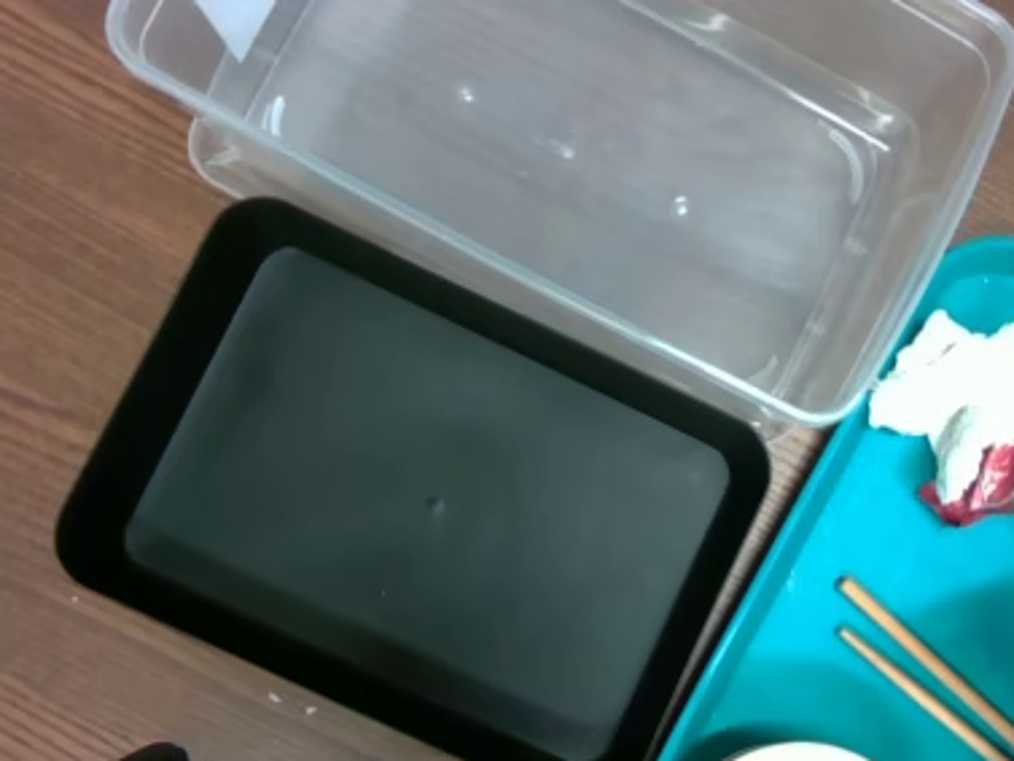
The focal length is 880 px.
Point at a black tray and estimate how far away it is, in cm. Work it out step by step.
Pixel: (407, 498)
Opposite edges: (138, 373), (697, 629)
Size in the image = sqrt((697 - 138)^2 + (629 - 373)^2) = 615 px
Actual size: about 28.0 cm
Distance from the camera = focal length * actual size / size in the image = 880 * 28.0 / 615 = 40.1 cm
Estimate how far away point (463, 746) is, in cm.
40.8
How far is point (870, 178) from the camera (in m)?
0.440
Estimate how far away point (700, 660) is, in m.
0.417
